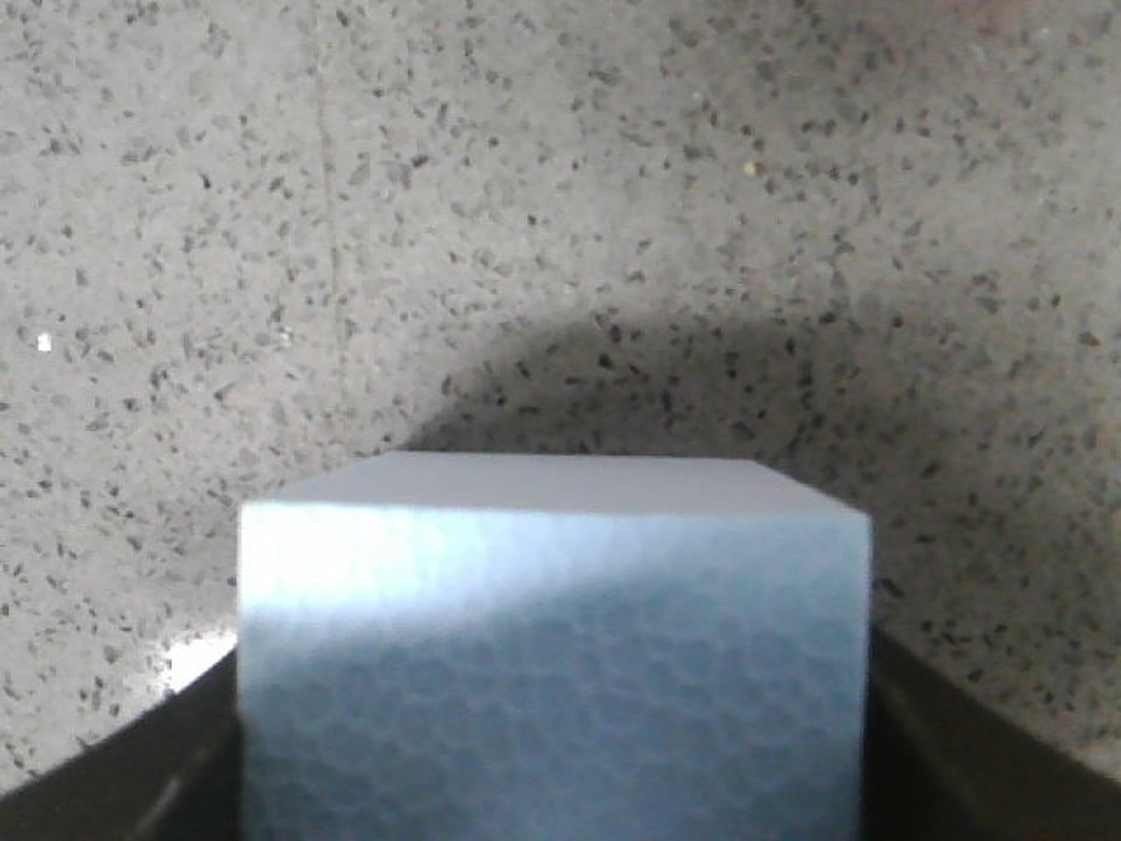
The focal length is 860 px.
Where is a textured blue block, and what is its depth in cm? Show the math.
Location: (496, 647)
Edge pixels: (240, 647), (866, 647)
Apparent size = 866 - 240 = 626 px
Real size ≈ 5.7 cm
Depth = focal length * real size / apparent size = 860 * 5.7 / 626 = 7.8 cm
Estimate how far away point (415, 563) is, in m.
0.079
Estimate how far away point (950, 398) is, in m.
0.137
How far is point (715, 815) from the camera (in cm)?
7.9
